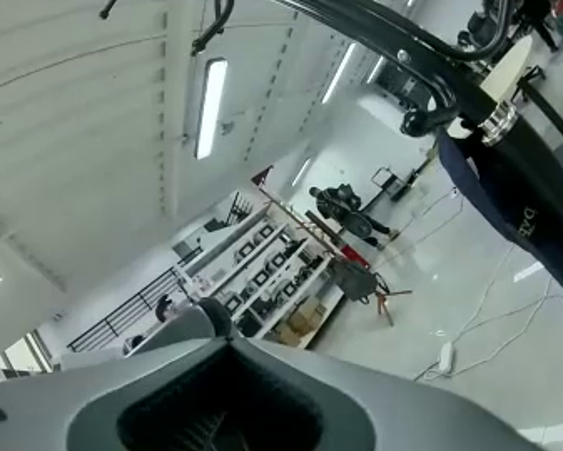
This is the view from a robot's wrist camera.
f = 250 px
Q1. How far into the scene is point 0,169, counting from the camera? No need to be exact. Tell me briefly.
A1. 108 cm from the camera.

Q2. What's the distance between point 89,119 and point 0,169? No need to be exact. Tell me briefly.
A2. Roughly 78 cm.

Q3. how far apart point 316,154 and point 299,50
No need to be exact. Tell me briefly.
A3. The distance is about 217 cm.

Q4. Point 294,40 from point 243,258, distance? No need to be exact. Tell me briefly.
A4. Best guess: 295 cm.

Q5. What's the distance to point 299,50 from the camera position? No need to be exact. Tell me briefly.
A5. Point 299,50 sits about 293 cm away.

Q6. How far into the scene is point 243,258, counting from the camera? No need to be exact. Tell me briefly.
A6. Around 336 cm.

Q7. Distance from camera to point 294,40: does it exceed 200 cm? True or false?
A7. true

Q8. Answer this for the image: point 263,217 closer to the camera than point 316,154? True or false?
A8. true

